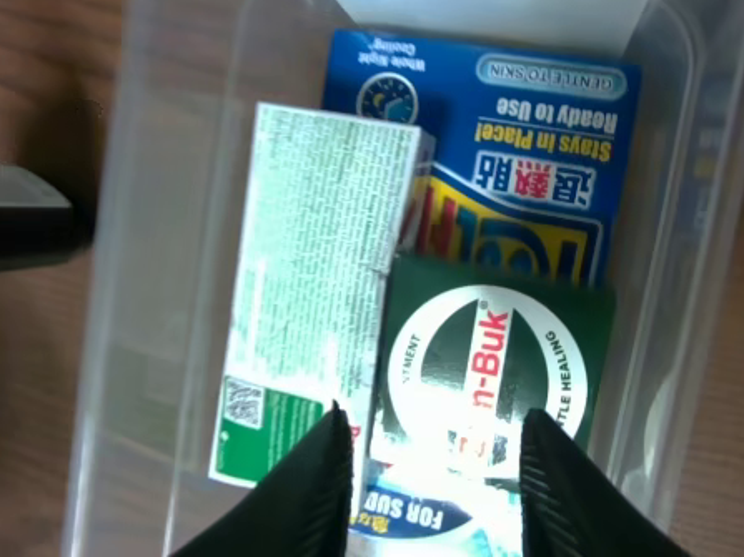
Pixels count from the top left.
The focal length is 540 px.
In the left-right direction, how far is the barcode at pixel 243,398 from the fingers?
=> left by 5.7 cm
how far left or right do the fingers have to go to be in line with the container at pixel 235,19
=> left by 8.3 cm
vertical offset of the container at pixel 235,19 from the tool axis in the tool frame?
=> up by 6.8 cm
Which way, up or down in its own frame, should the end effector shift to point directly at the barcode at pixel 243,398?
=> down
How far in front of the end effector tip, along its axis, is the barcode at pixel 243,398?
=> 5.5 cm
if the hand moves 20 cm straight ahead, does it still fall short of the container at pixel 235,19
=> nope
